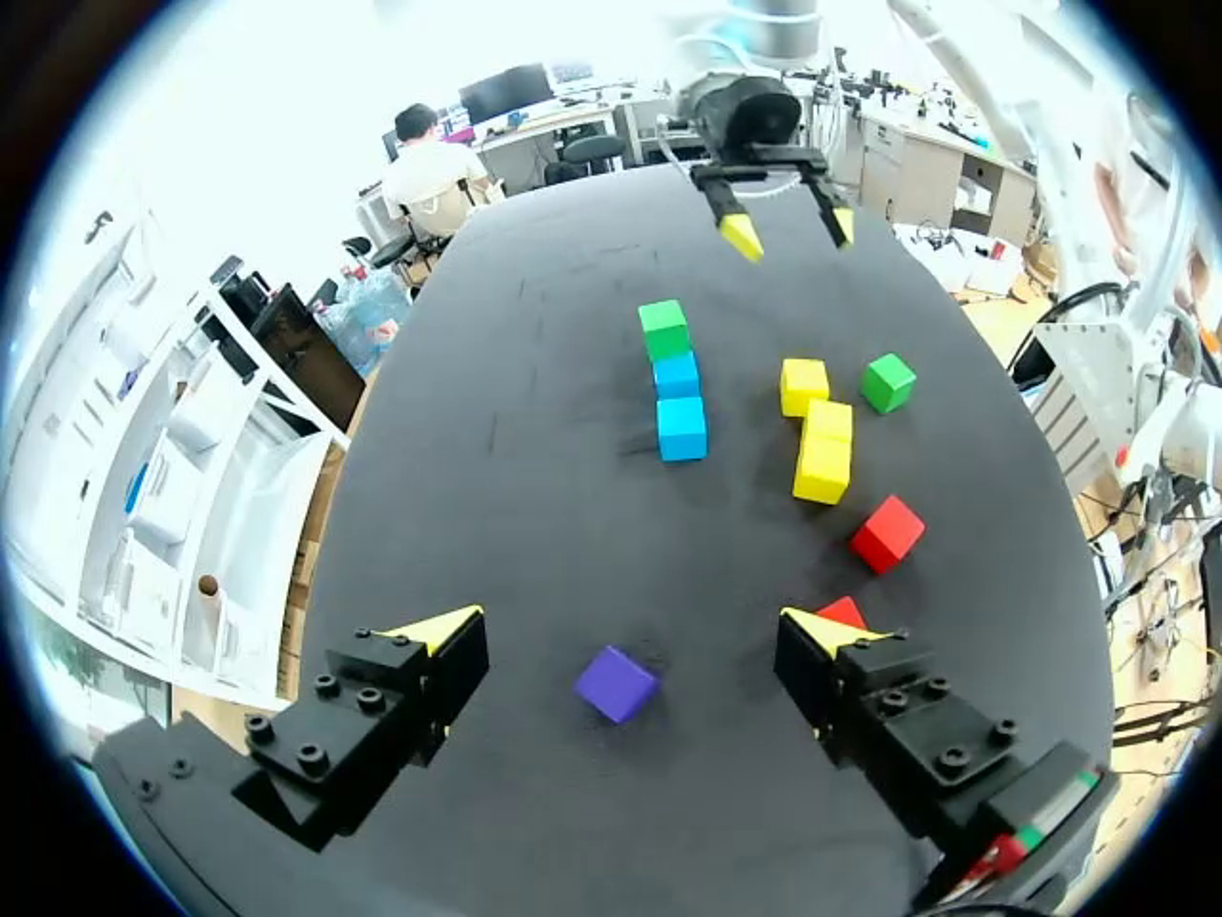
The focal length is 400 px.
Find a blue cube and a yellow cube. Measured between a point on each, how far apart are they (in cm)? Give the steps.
Blue cube: pixel (680, 415), depth ≈ 25.8 cm
Yellow cube: pixel (804, 377), depth ≈ 25.7 cm
Offset in the image plane ≈ 9.4 cm
Depth offset = 25.8 - 25.7 = 0.1 cm
Straight-line distance = √(offset in the image plane² + depth offset²) = √(9.4² + 0.1²) = 9.4 cm
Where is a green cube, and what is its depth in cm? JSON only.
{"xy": [888, 381], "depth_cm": 24.4}
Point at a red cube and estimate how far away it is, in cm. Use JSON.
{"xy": [892, 530], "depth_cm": 19.1}
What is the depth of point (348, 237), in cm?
183.1
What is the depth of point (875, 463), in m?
0.246
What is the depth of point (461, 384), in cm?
36.2
